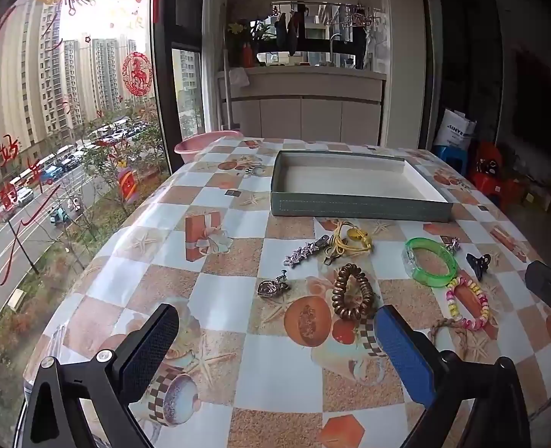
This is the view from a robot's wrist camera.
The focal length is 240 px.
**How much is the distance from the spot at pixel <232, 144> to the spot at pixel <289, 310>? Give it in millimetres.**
560 millimetres

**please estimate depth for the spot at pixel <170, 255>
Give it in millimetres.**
258 millimetres

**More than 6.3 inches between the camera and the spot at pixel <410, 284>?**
yes

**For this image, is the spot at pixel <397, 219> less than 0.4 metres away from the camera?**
yes

